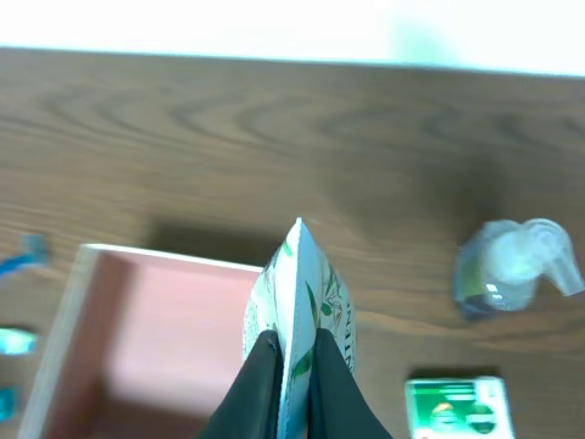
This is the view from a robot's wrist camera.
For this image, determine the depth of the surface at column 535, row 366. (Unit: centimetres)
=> around 40.1cm
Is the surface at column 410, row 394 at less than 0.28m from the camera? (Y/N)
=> N
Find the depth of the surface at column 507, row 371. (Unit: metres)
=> around 0.402m
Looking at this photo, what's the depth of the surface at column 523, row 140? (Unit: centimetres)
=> around 48.3cm
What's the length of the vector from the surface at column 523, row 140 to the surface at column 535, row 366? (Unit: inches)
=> around 10.3in
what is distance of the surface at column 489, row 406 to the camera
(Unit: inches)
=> around 14.5in
